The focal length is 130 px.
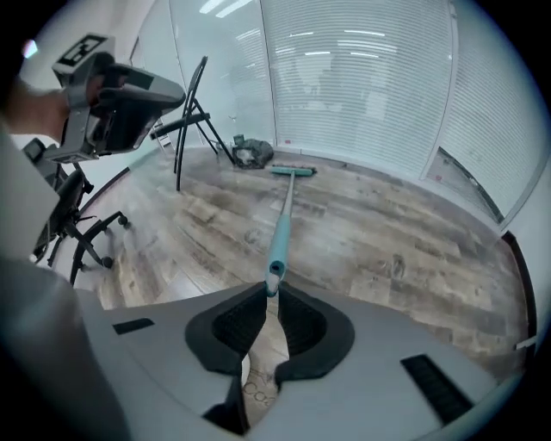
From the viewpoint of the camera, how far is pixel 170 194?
752mm

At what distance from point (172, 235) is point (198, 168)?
72.7 cm

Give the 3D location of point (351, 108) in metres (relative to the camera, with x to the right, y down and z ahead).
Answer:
(0.459, -0.646, 0.564)

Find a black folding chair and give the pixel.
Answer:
(194, 112)

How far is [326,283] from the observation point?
317mm

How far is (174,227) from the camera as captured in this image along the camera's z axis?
525 millimetres

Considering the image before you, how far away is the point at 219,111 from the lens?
39.58 inches

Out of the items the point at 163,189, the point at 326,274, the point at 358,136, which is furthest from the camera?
the point at 163,189

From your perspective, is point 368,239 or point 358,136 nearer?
point 368,239

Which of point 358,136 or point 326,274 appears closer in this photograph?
point 326,274

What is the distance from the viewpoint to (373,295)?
0.272 meters

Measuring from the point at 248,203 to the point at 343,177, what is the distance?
0.533 m

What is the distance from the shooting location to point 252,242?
0.436 meters

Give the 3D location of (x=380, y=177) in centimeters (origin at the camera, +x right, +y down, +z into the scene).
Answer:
(63.6, -24.4, 63.5)

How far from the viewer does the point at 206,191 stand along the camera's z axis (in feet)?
2.289

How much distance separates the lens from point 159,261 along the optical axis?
1.337 feet

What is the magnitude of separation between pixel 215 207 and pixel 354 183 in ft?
2.345

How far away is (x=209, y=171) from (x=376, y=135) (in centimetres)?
114.8
